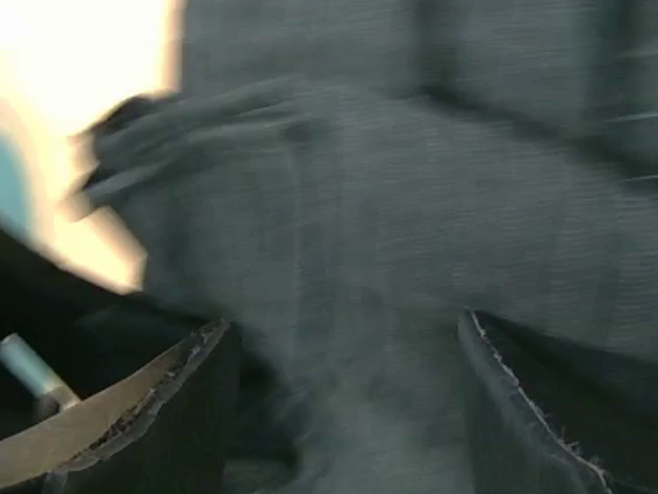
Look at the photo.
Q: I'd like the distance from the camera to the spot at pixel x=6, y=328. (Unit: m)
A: Around 0.231m.
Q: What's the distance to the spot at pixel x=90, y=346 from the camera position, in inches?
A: Approximately 9.1in.
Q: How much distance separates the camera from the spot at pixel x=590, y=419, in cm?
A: Maybe 8.8cm.
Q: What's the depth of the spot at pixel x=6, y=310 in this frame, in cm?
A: 22.7cm.
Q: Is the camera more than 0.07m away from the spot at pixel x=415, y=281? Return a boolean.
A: True
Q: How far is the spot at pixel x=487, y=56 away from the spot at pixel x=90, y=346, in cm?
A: Around 15.6cm.
